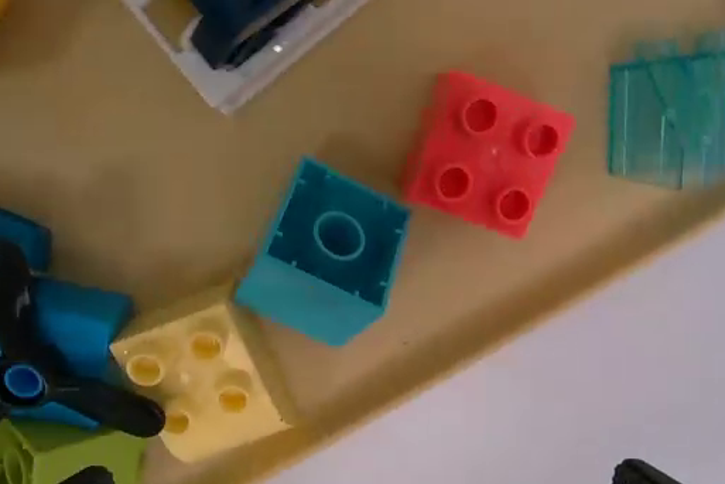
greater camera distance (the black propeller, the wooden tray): the wooden tray
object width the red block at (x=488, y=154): 3.4 cm
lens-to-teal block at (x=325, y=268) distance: 13.4 cm
